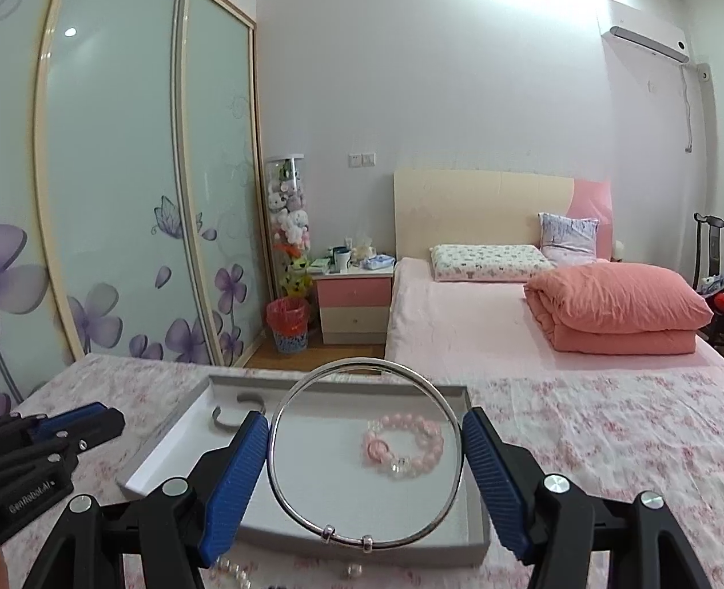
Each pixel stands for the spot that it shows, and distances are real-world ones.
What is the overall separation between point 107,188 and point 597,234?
2631 millimetres

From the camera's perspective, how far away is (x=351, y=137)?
2121mm

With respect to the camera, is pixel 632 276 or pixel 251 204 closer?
pixel 632 276

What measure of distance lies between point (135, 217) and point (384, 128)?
5.106ft

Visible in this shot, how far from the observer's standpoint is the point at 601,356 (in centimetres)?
100.4

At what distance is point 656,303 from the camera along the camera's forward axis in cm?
90.9

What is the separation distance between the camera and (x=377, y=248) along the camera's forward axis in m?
2.318

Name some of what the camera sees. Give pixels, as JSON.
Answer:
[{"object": "silver bangle", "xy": [368, 537]}]

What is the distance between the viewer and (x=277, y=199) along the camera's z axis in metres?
2.089

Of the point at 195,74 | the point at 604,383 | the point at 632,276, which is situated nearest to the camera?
the point at 604,383

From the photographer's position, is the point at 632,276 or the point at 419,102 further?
the point at 419,102

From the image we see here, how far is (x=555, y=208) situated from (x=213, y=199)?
6.679 feet

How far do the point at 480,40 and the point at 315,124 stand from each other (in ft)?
4.087

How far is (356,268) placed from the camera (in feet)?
6.855

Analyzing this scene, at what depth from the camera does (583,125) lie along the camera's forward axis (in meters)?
1.845

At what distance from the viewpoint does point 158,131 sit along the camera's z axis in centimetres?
124.0

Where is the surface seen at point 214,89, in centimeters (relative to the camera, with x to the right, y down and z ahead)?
(-81.3, -115.7, 160.4)

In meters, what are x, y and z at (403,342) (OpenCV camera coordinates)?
(0.146, 0.166, 1.229)
